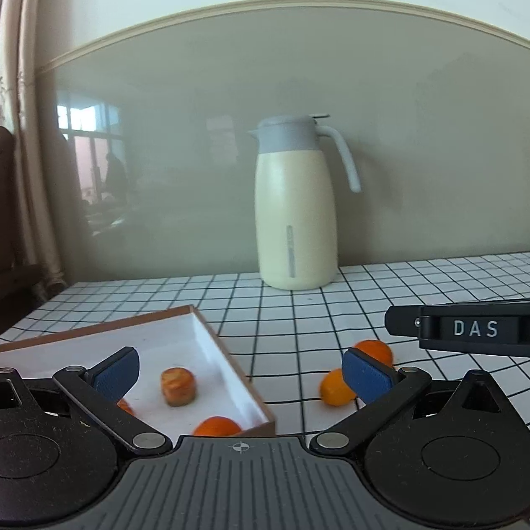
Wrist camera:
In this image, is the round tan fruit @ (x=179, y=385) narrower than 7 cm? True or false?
True.
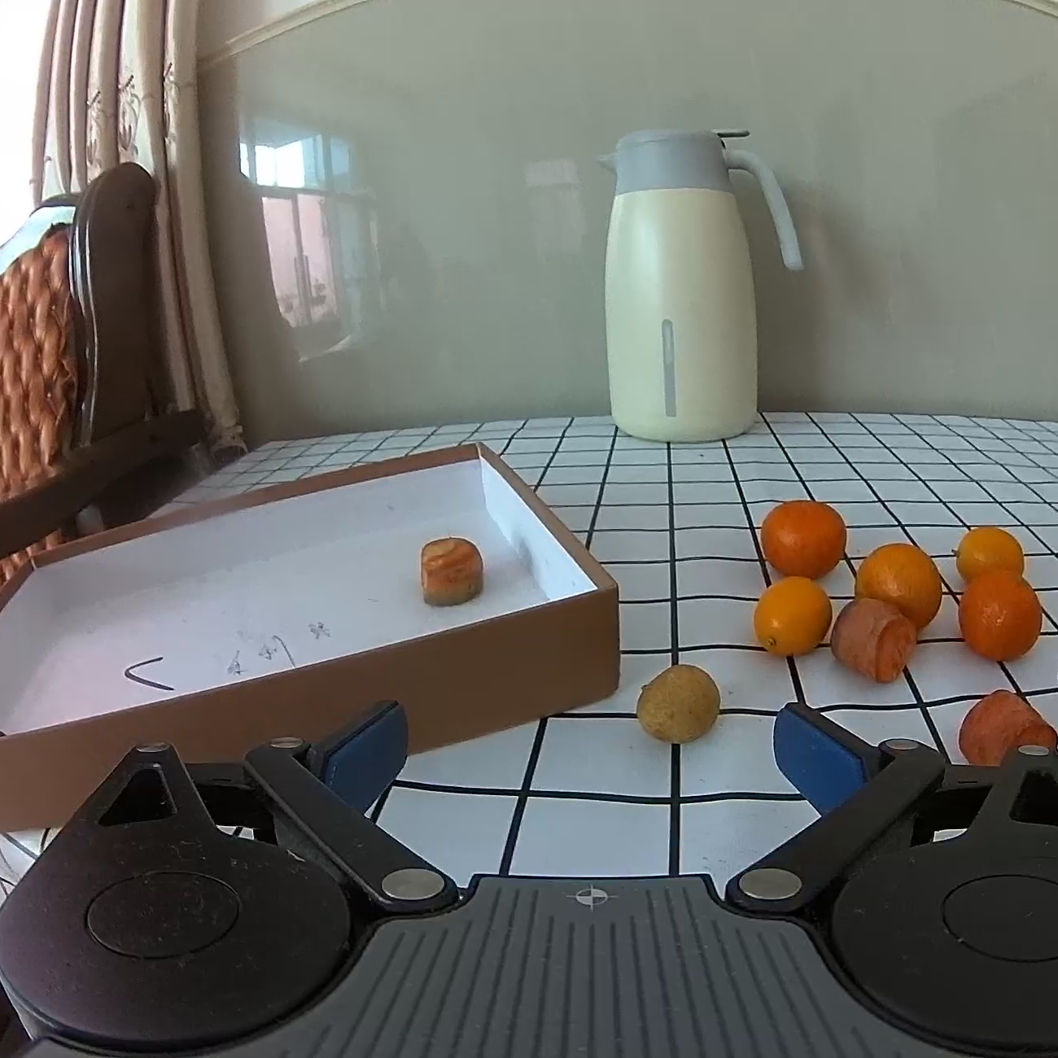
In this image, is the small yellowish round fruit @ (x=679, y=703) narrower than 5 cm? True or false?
True.
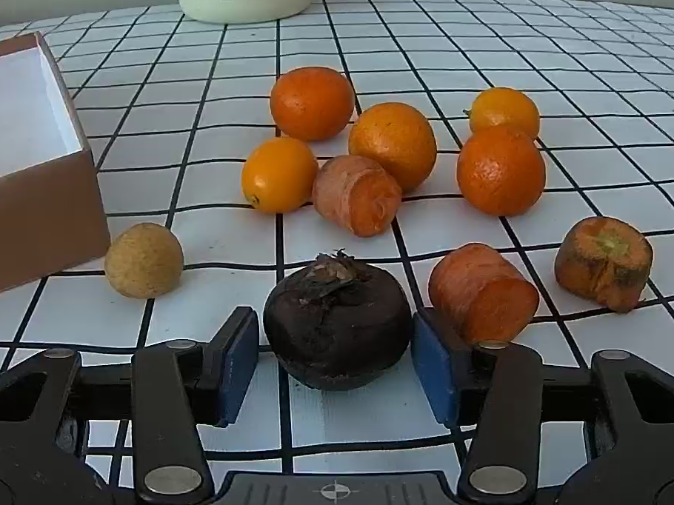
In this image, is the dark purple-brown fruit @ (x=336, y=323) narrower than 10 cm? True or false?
True.
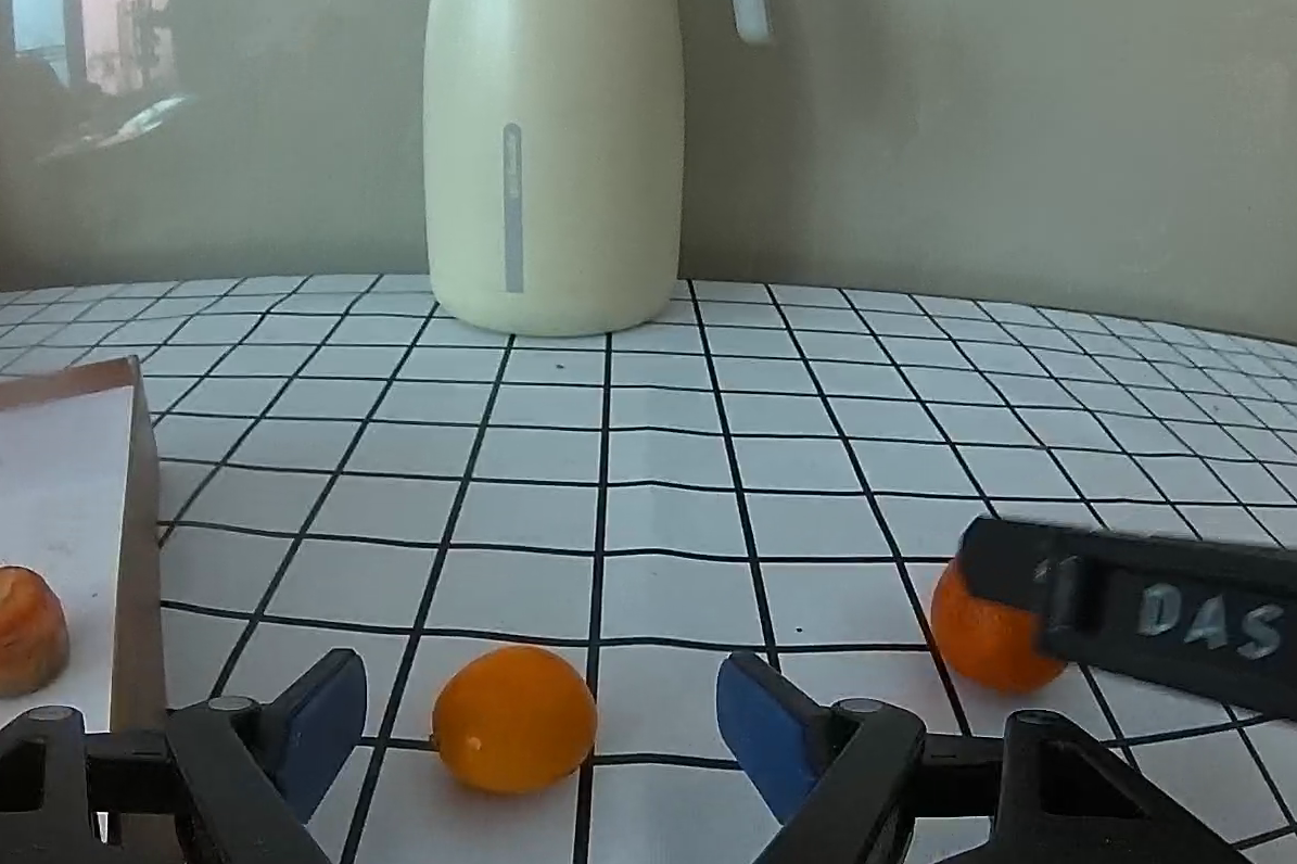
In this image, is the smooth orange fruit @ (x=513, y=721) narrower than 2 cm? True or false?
False.
